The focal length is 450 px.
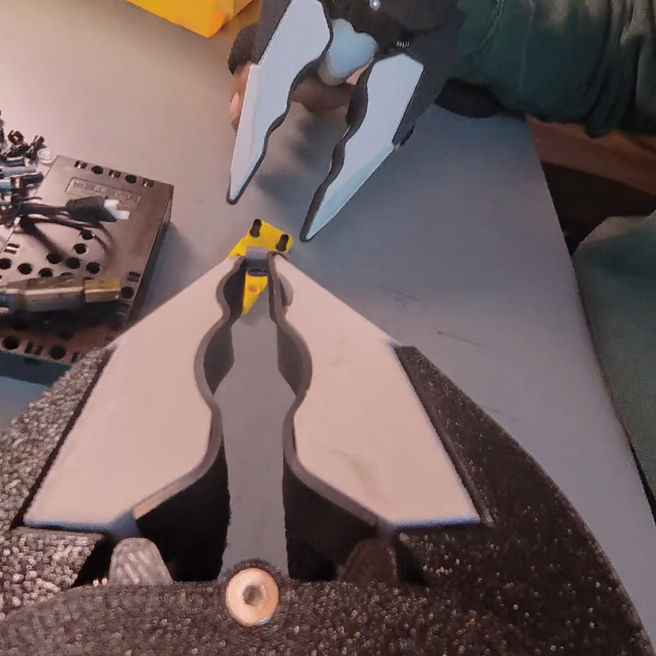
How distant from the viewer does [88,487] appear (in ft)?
0.21

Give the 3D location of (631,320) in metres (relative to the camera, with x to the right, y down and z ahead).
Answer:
(0.168, -0.005, 0.285)

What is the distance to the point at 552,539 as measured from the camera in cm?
6.9

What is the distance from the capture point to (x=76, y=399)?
7.8cm

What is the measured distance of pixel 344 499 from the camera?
6.9cm

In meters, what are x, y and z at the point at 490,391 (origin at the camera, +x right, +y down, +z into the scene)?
(0.080, 0.032, 0.250)

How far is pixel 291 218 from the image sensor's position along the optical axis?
0.871 ft

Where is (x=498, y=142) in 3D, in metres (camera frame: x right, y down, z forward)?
(0.136, -0.154, 0.393)

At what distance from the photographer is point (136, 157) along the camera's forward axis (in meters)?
0.25

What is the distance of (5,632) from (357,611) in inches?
1.53

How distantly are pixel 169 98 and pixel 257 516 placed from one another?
0.862ft

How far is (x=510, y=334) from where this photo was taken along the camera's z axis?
0.912 feet

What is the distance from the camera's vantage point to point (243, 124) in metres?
0.22

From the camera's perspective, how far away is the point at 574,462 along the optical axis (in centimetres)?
24.6
